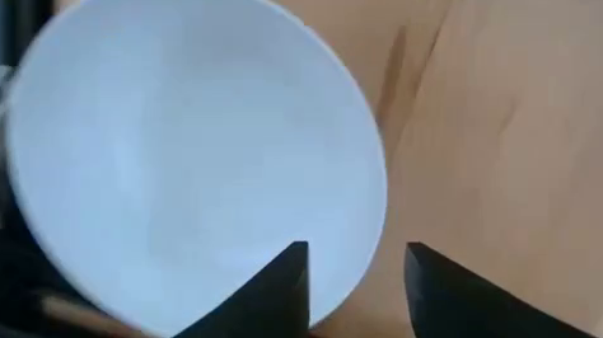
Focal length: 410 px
**Between the white bowl at pixel 186,144 and the spot at 242,108, what's the distance? Roughly is fine.**
roughly 3 cm

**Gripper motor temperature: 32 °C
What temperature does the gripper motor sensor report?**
32 °C

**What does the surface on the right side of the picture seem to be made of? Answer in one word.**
Wood

**Estimate the camera's range to the white bowl at pixel 186,144. Roughly is fine.**
Around 19 cm.

**What is the distance between the camera and the spot at 258,230? Roughly is fine.**
Its depth is about 19 cm.

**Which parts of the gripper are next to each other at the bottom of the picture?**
Two dark gripper fingers

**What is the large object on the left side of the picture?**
It is a round white dish that looks like a plate or shallow bowl.

